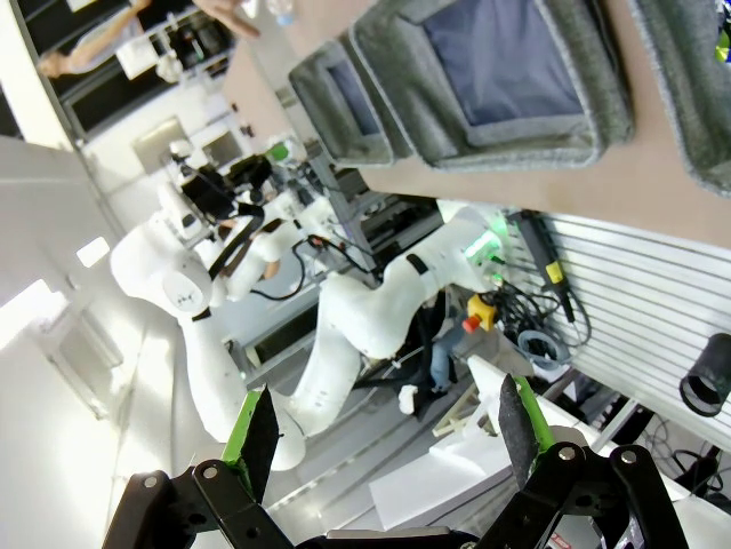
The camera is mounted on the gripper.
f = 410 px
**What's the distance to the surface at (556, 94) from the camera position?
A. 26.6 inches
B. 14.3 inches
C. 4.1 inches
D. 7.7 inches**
B.

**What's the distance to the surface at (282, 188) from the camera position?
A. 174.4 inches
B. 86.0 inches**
B.

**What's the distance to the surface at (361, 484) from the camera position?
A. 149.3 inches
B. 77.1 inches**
A.

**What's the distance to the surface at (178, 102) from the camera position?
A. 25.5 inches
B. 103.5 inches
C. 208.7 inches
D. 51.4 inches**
C.

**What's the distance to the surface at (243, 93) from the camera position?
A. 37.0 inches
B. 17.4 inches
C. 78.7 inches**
C.

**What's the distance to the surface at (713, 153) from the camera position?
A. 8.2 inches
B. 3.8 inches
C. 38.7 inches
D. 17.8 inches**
A.

